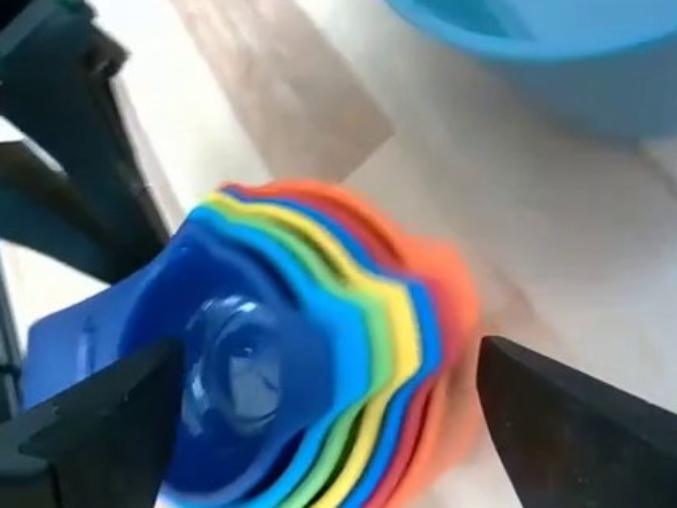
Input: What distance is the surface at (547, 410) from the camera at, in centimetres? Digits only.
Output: 8.5
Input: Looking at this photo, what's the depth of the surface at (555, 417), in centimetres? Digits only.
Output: 8.2
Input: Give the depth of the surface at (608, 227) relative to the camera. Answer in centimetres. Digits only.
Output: 13.3
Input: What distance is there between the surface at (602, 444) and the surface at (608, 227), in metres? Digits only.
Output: 0.075
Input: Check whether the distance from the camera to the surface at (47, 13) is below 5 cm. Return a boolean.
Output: False
